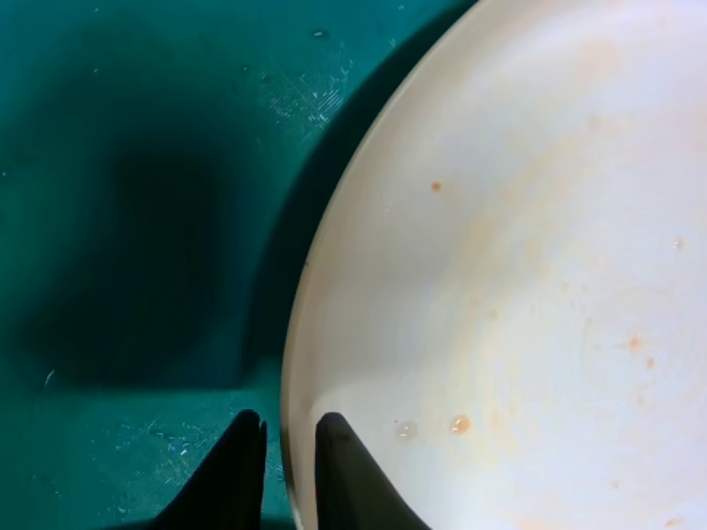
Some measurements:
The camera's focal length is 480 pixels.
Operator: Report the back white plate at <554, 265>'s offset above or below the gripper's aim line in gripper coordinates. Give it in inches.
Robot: 0.9 in up
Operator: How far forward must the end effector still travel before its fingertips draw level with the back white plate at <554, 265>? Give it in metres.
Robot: 0.033 m
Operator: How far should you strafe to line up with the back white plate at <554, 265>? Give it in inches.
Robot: 2.5 in to the right
